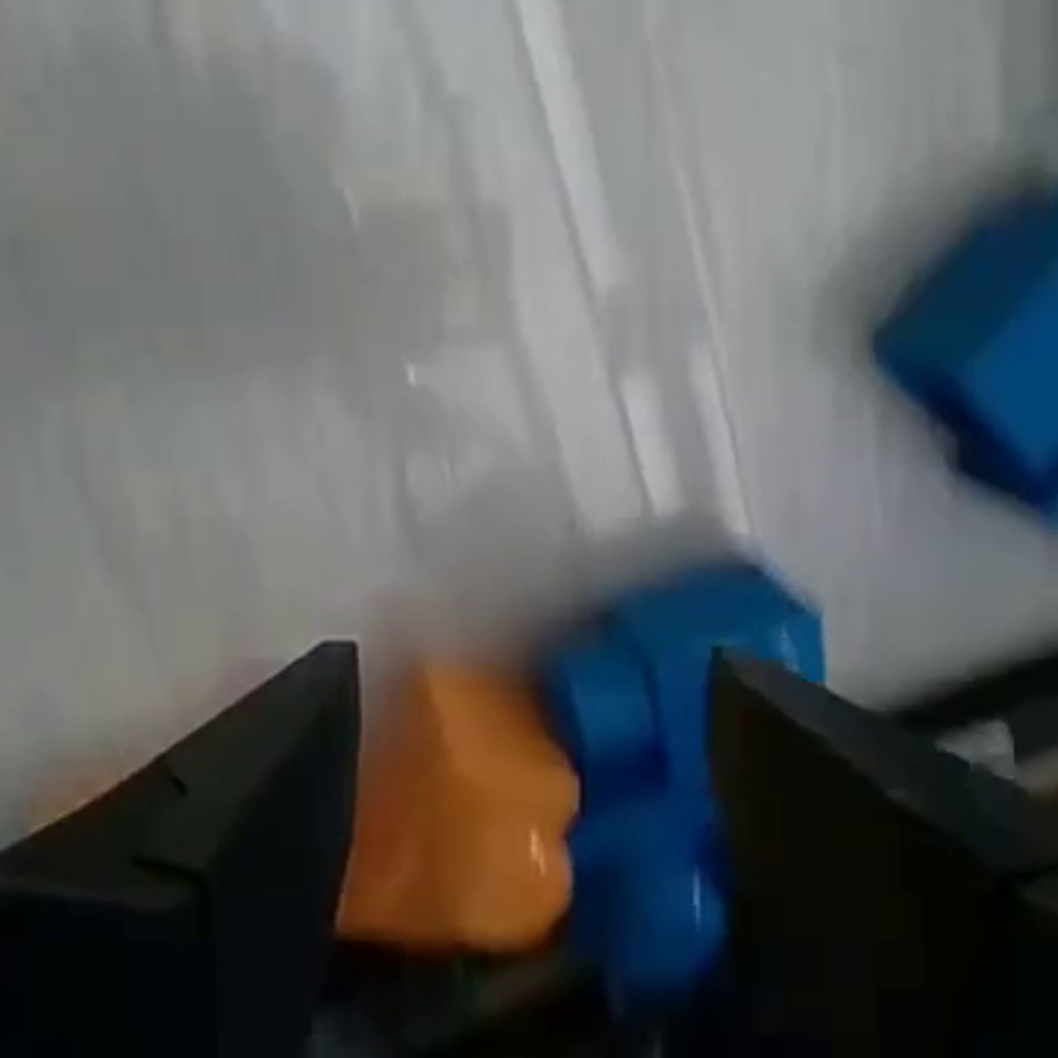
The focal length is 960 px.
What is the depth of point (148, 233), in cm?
17.4
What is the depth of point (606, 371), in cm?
20.2
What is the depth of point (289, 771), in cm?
7.4
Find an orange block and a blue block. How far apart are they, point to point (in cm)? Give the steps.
Orange block: pixel (451, 809), depth ≈ 19.0 cm
Blue block: pixel (656, 747), depth ≈ 20.5 cm
Difference in the image plane ≈ 4.5 cm
Depth difference = 20.5 - 19.0 = 1.5 cm
Straight-line distance = sqrt(difference in the image plane^2 + depth difference^2) = sqrt(4.5^2 + 1.5^2) = 4.7 cm
